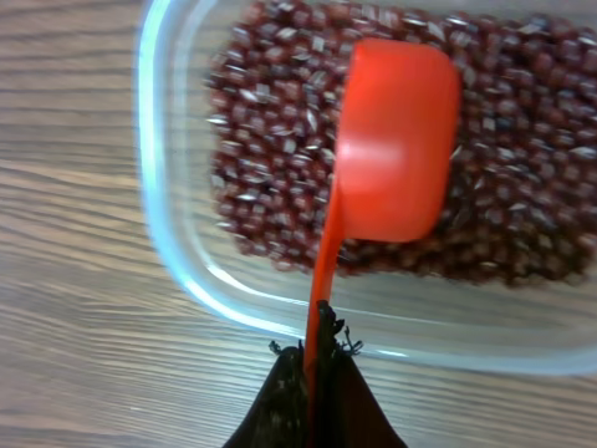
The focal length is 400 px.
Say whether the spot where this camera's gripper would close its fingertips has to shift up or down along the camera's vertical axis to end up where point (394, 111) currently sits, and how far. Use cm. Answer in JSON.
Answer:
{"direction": "up", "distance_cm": 6.3}

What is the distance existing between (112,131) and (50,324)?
12.5 cm

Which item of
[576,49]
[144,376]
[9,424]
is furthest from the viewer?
[9,424]

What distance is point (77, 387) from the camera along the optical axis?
25.4cm

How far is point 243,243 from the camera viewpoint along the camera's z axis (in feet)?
0.492

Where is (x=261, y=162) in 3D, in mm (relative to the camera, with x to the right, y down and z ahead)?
(-12, -22, 142)

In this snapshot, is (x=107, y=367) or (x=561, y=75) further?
(x=107, y=367)

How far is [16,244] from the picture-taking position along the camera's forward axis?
0.237 meters

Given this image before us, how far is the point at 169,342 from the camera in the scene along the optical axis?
22.9cm

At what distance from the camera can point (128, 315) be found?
0.231 meters

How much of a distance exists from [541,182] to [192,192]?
0.502 ft

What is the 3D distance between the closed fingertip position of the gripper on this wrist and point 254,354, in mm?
131

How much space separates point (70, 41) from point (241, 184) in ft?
0.414

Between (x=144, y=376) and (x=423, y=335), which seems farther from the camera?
(x=144, y=376)

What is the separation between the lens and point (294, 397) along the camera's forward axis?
69 mm

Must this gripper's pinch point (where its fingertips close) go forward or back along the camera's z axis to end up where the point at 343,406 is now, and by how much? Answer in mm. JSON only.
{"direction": "back", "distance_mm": 29}

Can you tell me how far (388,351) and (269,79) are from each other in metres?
0.140

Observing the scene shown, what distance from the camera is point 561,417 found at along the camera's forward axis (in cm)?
18.5

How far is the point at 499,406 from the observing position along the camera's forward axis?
192 millimetres

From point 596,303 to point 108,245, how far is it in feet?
0.788

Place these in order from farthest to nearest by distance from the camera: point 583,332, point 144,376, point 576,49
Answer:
point 144,376 > point 583,332 > point 576,49

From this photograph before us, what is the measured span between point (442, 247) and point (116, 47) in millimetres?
172

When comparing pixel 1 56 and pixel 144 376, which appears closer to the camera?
pixel 1 56

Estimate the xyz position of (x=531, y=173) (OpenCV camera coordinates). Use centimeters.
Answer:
(8.0, -1.7, 13.2)

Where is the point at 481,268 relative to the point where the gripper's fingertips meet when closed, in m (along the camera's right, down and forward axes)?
(0.059, -0.019, 0.045)

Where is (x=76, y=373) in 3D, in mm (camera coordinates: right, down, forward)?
(-133, 90, 252)

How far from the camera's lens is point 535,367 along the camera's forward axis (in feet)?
0.599
